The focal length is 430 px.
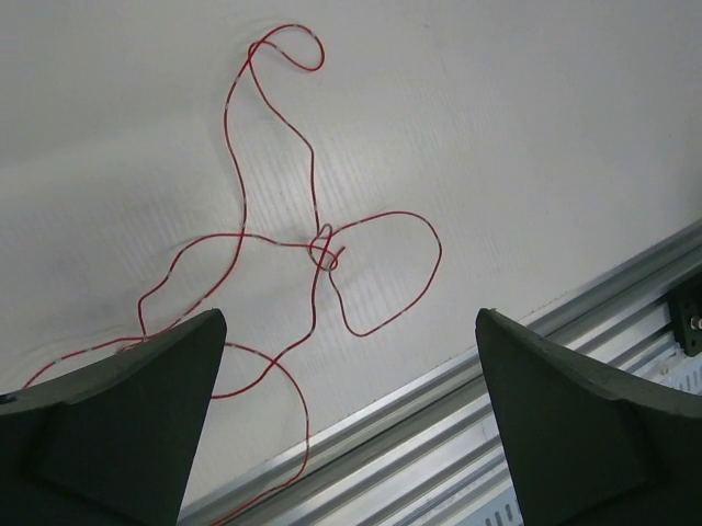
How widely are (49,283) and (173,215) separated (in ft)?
0.234

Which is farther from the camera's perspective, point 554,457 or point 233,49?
point 233,49

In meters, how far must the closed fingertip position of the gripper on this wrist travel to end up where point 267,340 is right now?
0.131

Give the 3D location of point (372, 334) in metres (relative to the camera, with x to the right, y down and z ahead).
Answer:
(0.013, 0.044, 0.292)

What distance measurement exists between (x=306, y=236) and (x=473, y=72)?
0.541 ft

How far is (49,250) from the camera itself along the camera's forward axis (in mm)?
220

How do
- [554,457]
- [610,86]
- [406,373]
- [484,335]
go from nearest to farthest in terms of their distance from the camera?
1. [554,457]
2. [484,335]
3. [406,373]
4. [610,86]

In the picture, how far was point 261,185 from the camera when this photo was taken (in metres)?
0.255

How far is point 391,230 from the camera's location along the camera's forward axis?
0.289 meters

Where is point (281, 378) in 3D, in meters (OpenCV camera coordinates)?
(-0.046, 0.069, 0.273)

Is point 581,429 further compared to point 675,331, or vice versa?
point 675,331

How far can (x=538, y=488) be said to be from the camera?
102 millimetres

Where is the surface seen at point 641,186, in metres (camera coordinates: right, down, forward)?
(0.250, -0.072, 0.370)

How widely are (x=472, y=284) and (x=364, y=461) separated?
148mm

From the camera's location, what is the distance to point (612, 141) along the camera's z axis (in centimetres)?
35.2

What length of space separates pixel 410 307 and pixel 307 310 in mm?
74

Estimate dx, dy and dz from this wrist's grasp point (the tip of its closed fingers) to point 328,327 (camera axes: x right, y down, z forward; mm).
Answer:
(-15, 20, 131)

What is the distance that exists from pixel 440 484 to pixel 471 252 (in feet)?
0.587

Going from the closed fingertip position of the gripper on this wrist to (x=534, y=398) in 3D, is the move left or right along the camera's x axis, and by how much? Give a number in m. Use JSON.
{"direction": "right", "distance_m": 0.046}

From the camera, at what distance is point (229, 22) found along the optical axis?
239 millimetres

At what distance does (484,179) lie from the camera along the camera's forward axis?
0.311 m

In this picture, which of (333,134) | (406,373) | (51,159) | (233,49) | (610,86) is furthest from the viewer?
(610,86)

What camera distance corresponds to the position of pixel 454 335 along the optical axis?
0.317m

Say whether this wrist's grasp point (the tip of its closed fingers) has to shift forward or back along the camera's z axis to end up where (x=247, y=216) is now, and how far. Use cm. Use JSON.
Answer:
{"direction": "forward", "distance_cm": 10.5}

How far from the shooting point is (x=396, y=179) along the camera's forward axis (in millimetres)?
286

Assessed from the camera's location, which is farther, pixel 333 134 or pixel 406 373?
pixel 406 373

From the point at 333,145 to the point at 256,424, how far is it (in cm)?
18.2
